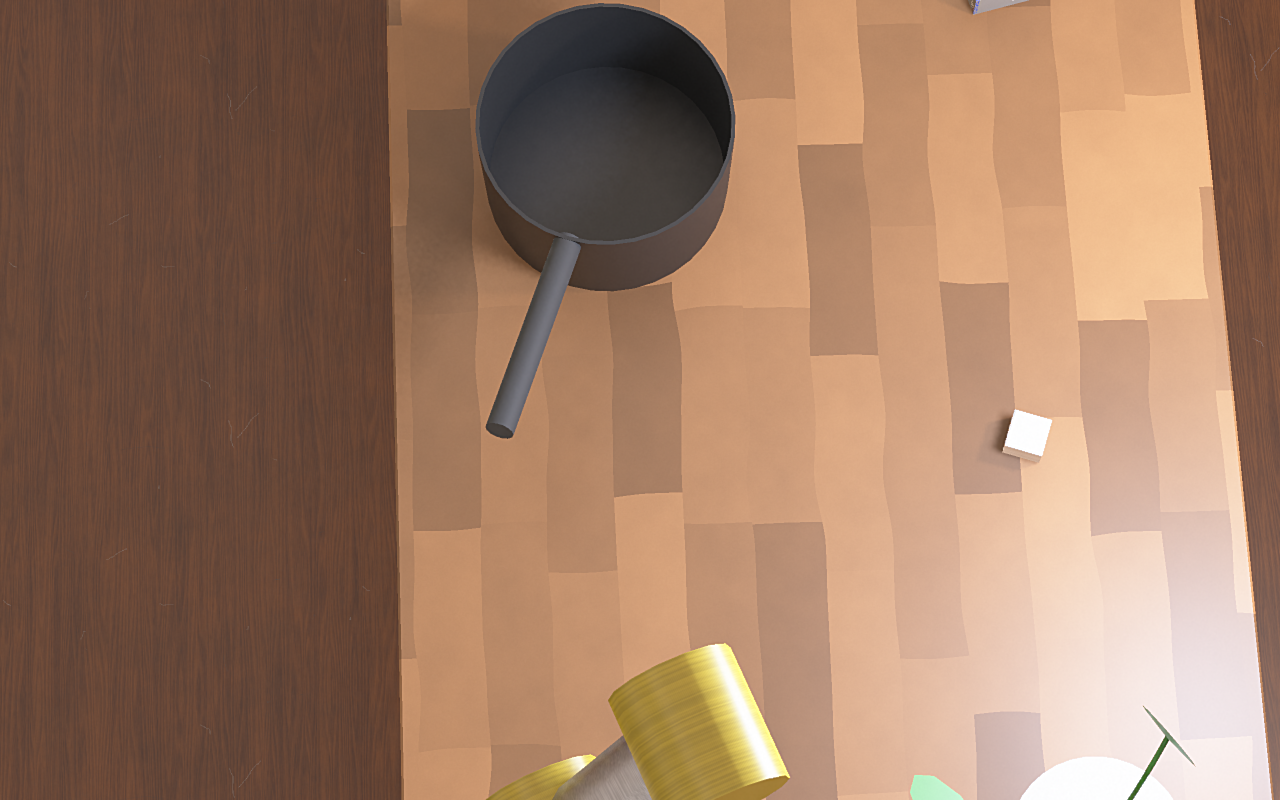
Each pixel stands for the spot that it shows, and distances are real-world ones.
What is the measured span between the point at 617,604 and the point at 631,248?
0.898ft

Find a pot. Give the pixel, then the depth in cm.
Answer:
(600, 161), 263.3 cm

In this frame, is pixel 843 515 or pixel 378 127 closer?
pixel 843 515

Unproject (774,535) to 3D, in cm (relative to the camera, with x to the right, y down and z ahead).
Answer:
(10.4, 10.5, 254.4)

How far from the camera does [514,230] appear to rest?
2.555 metres

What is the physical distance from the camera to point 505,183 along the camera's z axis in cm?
262.8

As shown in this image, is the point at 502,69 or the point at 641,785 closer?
the point at 641,785

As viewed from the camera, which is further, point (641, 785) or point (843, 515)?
point (843, 515)

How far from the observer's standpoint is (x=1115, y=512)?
2549mm

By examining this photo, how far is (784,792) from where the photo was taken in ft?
8.149

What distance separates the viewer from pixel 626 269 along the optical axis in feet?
8.386

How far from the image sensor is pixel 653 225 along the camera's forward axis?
2.617m

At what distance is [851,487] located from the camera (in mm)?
2556

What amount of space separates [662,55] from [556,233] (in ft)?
0.668

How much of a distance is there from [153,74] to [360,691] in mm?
741

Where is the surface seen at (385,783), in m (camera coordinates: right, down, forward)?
(-0.264, 0.398, 3.411)

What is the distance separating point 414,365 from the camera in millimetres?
2586

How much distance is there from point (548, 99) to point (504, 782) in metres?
0.556
